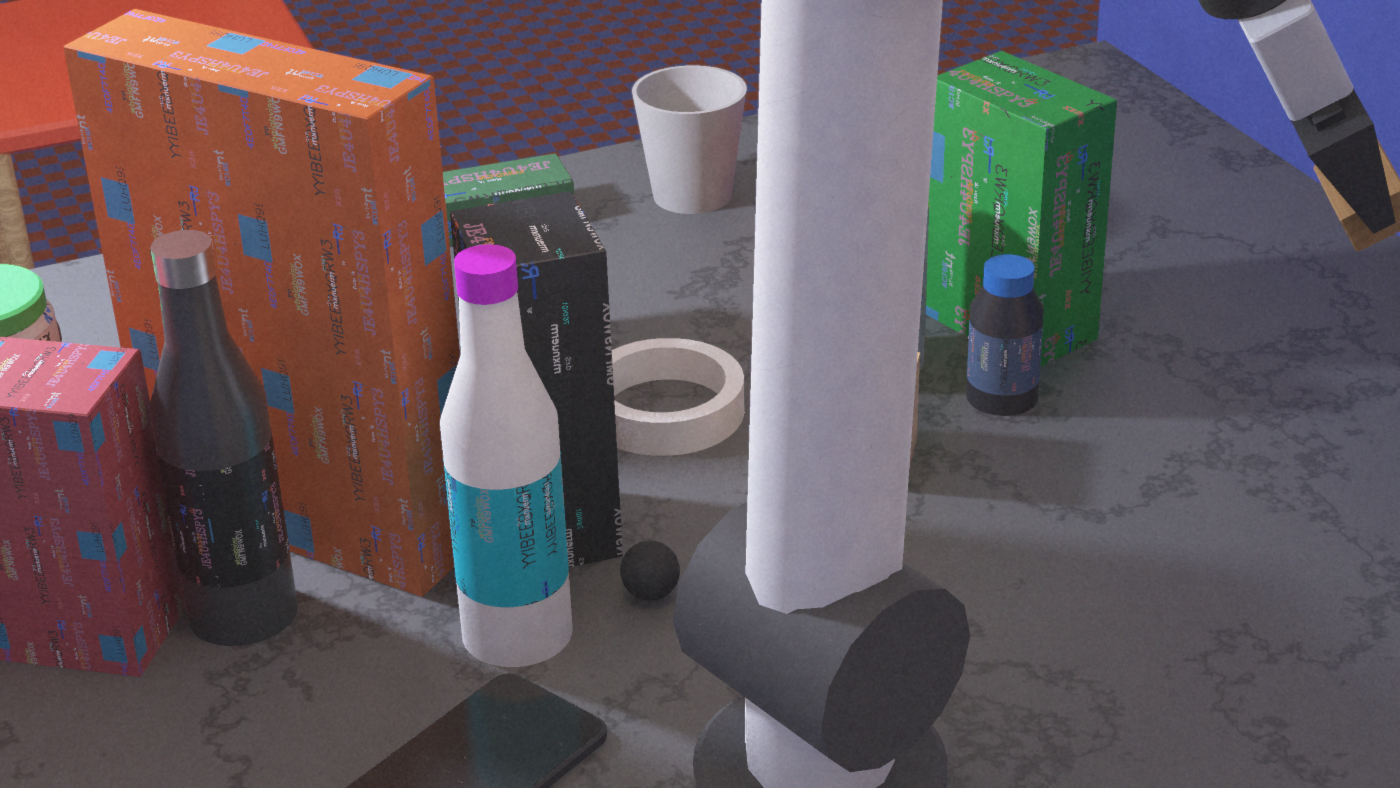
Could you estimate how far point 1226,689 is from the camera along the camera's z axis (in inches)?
46.05

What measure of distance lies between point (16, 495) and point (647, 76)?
0.64m

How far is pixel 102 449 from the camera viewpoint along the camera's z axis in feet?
3.71

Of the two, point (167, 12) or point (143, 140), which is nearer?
point (143, 140)

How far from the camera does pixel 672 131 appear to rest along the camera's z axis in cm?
158.5

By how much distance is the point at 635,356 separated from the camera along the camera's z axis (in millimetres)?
1424

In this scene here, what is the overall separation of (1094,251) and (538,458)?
17.89 inches

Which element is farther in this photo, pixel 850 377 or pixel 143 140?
pixel 143 140

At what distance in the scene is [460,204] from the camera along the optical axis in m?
1.58

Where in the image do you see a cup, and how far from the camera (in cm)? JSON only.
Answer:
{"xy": [690, 140], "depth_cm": 158.7}

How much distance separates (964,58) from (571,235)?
2.81 m

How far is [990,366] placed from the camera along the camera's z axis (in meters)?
1.38

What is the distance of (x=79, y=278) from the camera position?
157.1cm

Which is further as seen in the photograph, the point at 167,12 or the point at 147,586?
the point at 167,12

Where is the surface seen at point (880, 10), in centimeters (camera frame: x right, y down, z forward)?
(6.8, -14.5, 85.3)

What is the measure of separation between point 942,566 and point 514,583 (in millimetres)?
251

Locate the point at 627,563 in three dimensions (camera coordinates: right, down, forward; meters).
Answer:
(-0.040, 0.093, 1.231)

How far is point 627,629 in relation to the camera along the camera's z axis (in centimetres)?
122.4
